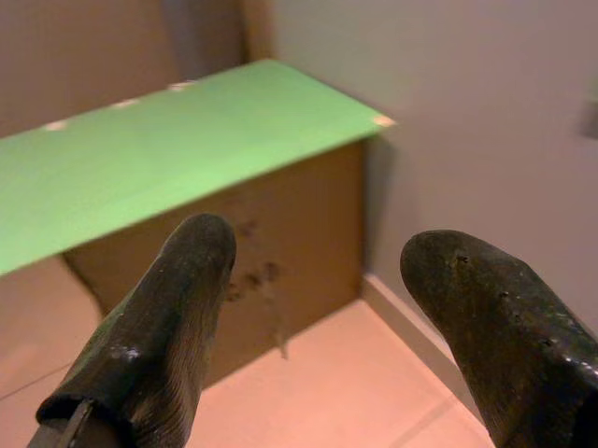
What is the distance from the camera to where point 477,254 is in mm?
77

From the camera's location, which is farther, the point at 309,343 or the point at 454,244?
the point at 309,343

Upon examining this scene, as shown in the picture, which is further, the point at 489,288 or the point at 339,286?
the point at 339,286

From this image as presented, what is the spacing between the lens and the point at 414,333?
0.740 metres

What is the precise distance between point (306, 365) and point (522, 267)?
795mm

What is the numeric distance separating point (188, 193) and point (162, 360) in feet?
1.366

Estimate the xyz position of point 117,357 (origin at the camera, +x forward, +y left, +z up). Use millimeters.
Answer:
(56, 27, -21)

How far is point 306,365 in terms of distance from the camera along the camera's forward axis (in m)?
0.806

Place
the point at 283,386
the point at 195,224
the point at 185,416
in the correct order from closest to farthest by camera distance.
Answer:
the point at 185,416 < the point at 195,224 < the point at 283,386

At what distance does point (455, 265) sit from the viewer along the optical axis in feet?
0.262

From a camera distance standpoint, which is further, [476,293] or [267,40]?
[267,40]

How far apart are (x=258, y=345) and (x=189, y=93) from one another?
54.7 centimetres

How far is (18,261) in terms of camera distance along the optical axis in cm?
40.9

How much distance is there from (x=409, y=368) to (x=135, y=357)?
0.797 metres

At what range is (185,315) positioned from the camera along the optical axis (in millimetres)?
64

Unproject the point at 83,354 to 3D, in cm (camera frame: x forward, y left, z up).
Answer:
(6.0, 3.4, -2.1)

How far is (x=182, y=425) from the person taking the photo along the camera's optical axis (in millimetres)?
67

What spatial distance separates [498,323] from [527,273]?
11 millimetres

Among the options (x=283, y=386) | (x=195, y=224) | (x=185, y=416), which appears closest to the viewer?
(x=185, y=416)

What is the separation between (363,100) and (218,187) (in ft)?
0.894

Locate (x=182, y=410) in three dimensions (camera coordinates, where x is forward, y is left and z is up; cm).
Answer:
(6.5, 2.0, -3.3)

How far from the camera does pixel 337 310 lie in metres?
0.867

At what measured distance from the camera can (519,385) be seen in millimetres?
64
